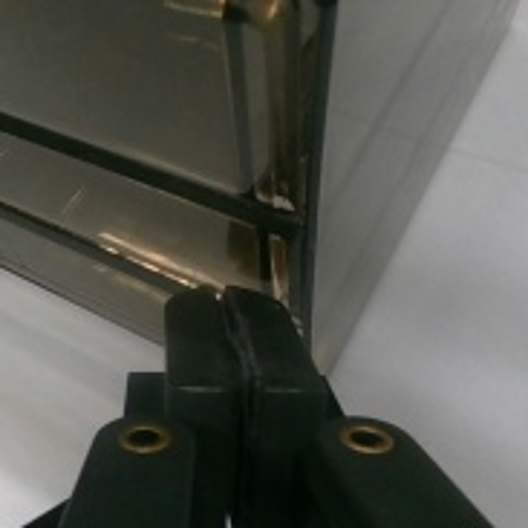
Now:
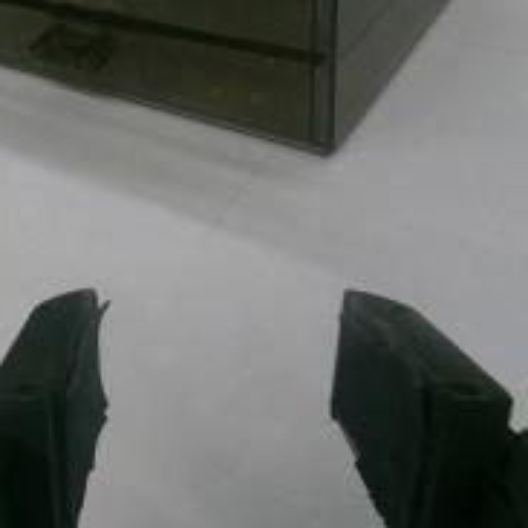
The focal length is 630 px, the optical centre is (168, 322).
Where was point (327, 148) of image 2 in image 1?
hidden
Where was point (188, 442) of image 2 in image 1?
out of view
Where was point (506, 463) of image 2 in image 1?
on the gripper
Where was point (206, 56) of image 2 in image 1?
[94, 263]
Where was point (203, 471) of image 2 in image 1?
out of view
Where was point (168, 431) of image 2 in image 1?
out of view
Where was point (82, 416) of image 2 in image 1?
on the gripper
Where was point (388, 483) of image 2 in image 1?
on the gripper
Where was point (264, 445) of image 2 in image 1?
out of view
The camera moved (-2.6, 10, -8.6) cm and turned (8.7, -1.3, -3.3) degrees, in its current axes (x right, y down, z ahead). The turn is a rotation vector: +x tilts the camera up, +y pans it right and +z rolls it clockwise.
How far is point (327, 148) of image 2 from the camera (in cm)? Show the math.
Match in image 1: hidden, so can't triangulate
Depth ~ 21.7 cm
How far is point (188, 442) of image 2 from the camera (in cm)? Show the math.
Match in image 1: out of view, so can't triangulate
Depth ~ 16.4 cm
